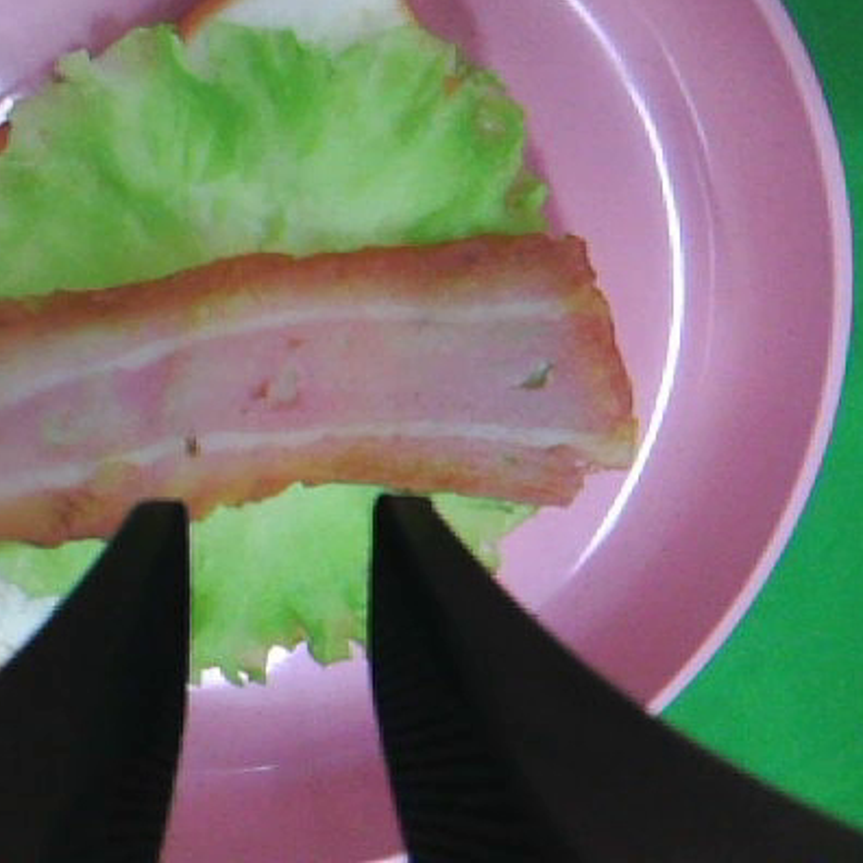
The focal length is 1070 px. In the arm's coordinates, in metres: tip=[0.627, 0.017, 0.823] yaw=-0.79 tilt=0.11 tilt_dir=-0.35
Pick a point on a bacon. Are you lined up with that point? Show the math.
Bacon: pixel (238, 393)
Where the gripper would land: (232, 376)
Gap right in the image: about 0.001 m
Gap up in the image: about -0.003 m
Image right, in the arm's axes = (cos(yaw), sin(yaw)) = (cos(-0.79), sin(-0.79)) = (0.704, -0.710)
Image up, in the arm's axes = (-sin(yaw), cos(yaw)) = (0.710, 0.704)
Move = gap right * image right + gap up * image up = 0.001 * (0.704, -0.710) + (-0.003) * (0.710, 0.704) = (-0.001, -0.003) m
Goal = tip + move = (0.627, 0.017) + (-0.001, -0.003) = (0.626, 0.014) m
Distance to move = sqrt((-0.001)^2 + (-0.003)^2) = 0.003 m
Lined up (within 0.02 m)? 0.003 < 0.02, so yes
